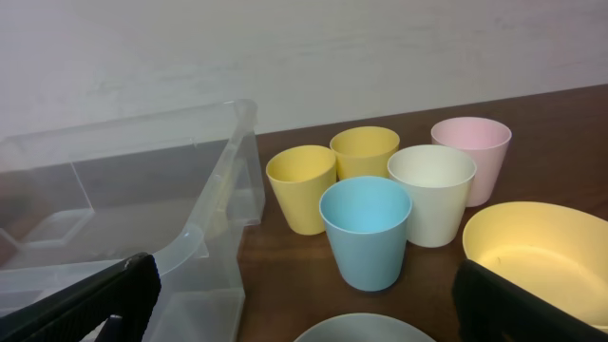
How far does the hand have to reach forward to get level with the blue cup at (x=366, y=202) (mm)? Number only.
177
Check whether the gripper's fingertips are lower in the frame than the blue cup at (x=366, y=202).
yes
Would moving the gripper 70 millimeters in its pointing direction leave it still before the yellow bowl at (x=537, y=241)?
yes
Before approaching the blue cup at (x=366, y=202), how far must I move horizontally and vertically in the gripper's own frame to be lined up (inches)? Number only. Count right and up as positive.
[+2.3, -3.0]
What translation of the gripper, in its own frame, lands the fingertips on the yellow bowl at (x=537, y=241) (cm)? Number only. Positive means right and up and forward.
[+21.3, -10.3, +15.4]
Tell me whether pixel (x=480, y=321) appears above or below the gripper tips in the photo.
below
